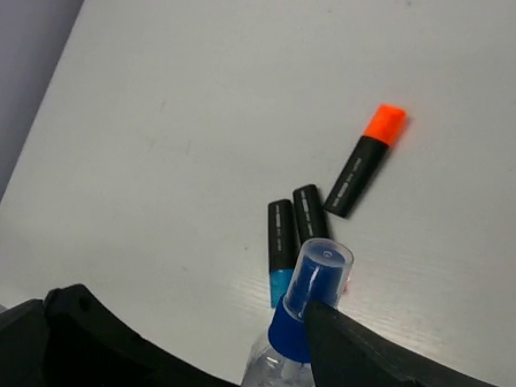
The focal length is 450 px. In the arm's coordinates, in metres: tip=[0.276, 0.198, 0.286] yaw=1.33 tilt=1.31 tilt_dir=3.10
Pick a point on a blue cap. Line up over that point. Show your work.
Blue cap: pixel (313, 286)
Spot straight below the gripper: (252, 336)
Error right in the image ≈ 0.037 m
Error up in the image ≈ 0.009 m
Image right, in the arm's axes = (cos(yaw), sin(yaw)) = (cos(1.33), sin(1.33)) = (0.238, 0.971)
Image up, in the arm's axes = (-sin(yaw), cos(yaw)) = (-0.971, 0.238)
Move = error right × image right + error up × image up = 0.037 × (0.238, 0.971) + 0.009 × (-0.971, 0.238) = (0.000, 0.038) m
Target = tip + move = (0.276, 0.198) + (0.000, 0.038) = (0.276, 0.236) m
Distance to move = √(0.000² + 0.038²) = 0.038 m
Lined up before the move (within 0.02 m)? 0.038 ≥ 0.02, so no
